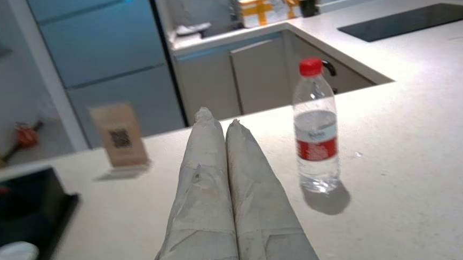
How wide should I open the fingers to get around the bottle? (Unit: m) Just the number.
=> 0.064
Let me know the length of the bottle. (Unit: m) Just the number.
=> 0.215
